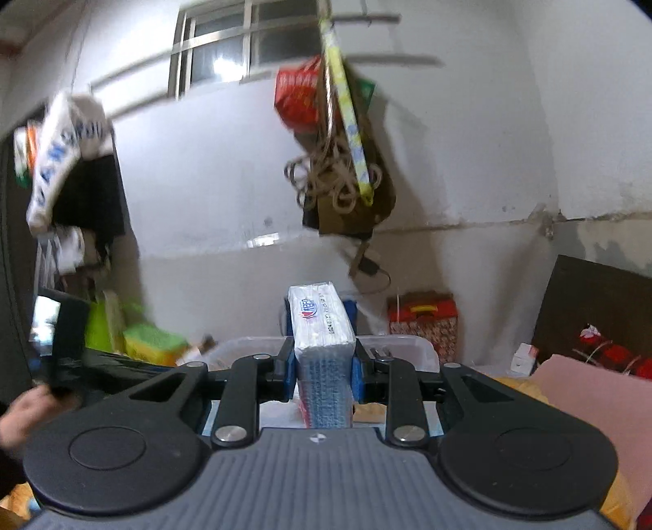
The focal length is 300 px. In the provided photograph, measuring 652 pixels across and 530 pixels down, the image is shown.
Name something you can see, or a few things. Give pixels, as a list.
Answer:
- clear plastic basket [401,347]

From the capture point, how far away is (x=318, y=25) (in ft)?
3.143

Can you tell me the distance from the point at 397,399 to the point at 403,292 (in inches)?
40.34

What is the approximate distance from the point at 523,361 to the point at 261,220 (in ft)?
3.619

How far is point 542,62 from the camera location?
0.780m

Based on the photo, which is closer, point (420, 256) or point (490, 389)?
point (490, 389)

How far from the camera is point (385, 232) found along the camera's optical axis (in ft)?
3.403

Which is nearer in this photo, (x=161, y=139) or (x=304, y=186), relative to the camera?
(x=304, y=186)

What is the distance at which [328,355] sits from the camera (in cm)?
11.3

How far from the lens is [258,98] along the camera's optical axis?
39.48 inches

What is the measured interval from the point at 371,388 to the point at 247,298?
3.485ft

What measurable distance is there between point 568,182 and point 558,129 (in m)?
0.219

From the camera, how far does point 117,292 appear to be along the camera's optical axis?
3.865 ft

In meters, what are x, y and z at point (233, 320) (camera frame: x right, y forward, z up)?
(-0.346, 1.133, -0.181)

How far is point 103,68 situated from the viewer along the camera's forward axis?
1.017 m

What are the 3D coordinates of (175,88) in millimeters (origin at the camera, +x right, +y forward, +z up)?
(-642, 1030, 803)

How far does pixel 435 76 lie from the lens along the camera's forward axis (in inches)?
36.55

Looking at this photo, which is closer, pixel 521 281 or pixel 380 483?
pixel 380 483
